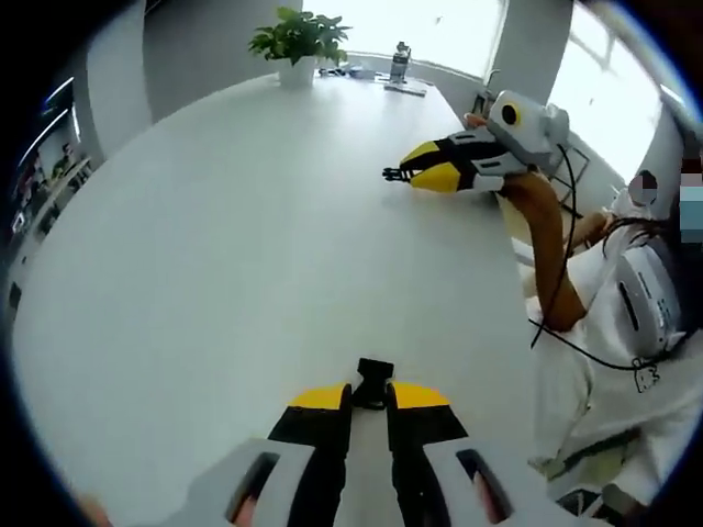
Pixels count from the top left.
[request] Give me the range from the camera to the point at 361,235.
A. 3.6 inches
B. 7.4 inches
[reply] B
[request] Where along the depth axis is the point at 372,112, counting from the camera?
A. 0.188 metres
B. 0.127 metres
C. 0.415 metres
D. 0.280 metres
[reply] C
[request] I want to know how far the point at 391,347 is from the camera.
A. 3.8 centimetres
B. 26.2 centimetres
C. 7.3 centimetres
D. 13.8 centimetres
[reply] D
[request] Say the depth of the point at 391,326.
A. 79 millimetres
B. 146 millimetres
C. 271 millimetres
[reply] B
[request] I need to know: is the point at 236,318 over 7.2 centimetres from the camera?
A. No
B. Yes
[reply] B
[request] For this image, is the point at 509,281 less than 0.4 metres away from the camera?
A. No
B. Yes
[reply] B
